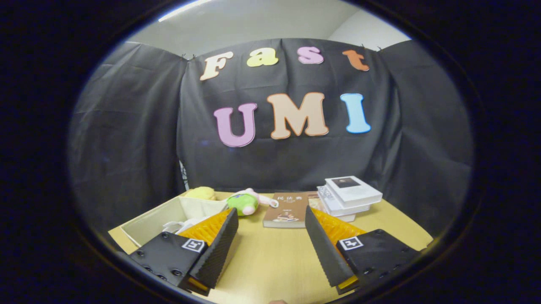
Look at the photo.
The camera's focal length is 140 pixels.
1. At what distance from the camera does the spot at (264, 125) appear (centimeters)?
88.3 cm
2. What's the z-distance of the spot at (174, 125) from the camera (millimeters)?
921 mm
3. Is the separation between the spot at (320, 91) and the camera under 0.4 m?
No
